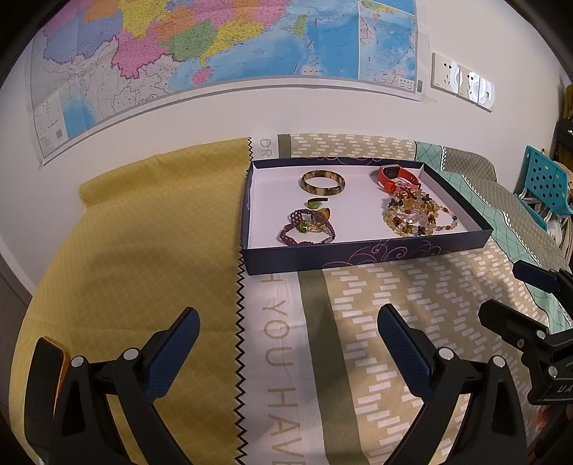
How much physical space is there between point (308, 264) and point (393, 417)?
0.141 m

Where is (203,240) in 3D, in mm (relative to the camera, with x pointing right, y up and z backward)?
(-91, 7, -226)

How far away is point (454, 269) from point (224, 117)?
1.360 ft

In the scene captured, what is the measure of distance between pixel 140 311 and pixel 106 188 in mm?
362

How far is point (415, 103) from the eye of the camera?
0.328 meters

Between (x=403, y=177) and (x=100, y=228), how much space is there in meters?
0.502

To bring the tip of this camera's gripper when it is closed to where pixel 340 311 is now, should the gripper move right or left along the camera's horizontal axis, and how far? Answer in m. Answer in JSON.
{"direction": "right", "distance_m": 0.042}

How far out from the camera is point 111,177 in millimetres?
335

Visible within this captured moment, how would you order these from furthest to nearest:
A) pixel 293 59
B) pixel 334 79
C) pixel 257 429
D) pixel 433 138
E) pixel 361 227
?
pixel 433 138 → pixel 334 79 → pixel 293 59 → pixel 361 227 → pixel 257 429

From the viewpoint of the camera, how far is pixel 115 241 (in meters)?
0.230

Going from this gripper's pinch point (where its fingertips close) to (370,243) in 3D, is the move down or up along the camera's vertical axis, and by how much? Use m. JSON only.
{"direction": "up", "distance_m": 0.038}

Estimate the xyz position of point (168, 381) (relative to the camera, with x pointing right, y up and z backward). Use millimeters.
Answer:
(-47, -54, -66)

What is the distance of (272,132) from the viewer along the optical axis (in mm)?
360

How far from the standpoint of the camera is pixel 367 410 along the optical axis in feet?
0.346

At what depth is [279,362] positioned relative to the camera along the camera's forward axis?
0.443 feet

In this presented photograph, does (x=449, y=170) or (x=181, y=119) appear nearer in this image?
(x=181, y=119)

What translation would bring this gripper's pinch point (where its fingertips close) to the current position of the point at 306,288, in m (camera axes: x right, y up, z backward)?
(0.016, 0.000, -0.049)

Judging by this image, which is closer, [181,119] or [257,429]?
[257,429]

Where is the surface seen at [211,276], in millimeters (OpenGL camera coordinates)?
(-69, -26, -190)

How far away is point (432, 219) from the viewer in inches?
8.67

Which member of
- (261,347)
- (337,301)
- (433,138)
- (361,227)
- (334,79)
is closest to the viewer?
(261,347)

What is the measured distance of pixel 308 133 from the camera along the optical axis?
36.8 cm

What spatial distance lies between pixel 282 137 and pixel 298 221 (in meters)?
0.207

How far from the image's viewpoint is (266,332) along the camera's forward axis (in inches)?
5.97

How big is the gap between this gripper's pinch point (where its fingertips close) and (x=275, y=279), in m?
0.058

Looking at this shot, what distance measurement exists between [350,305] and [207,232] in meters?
0.169
